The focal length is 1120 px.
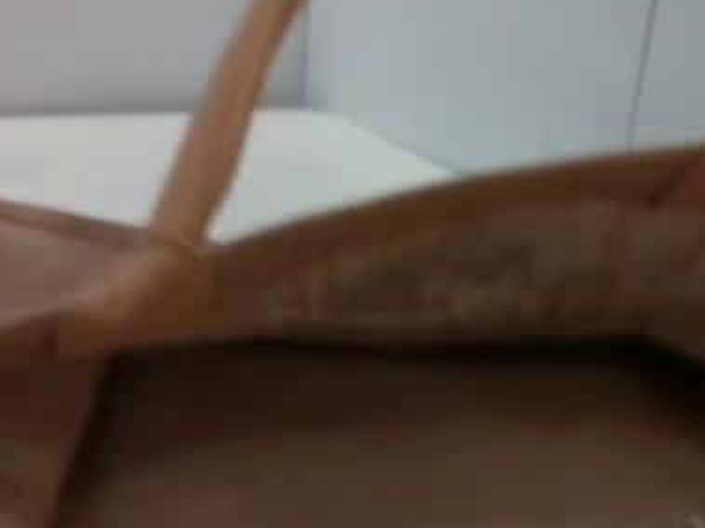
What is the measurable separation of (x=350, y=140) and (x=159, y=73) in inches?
5.99

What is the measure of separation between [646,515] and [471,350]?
112mm

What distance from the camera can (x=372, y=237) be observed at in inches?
10.68

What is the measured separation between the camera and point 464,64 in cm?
68.1

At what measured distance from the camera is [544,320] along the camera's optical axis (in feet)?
1.118

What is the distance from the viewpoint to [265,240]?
0.261m

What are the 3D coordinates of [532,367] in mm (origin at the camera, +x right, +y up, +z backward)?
(63, -36, -392)

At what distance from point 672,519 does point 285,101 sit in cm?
60.0

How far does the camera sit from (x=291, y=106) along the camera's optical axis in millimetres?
859

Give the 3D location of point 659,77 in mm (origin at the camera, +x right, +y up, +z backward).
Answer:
(147, 89, -543)

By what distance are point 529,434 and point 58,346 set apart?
0.156 m

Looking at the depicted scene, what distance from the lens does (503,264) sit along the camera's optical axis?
0.972 ft

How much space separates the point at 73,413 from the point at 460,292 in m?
0.110

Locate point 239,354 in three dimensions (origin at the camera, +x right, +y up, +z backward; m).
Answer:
(-0.040, -0.031, -0.392)

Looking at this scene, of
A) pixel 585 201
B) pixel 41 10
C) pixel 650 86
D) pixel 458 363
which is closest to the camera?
pixel 585 201

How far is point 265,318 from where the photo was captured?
292 millimetres

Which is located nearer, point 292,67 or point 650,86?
point 650,86

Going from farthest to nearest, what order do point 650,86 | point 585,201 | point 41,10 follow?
point 41,10
point 650,86
point 585,201

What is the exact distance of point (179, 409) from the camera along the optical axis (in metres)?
0.351

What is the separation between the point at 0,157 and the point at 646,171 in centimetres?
48.5

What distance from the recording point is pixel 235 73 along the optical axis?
26.9 cm

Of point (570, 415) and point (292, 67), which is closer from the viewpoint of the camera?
point (570, 415)
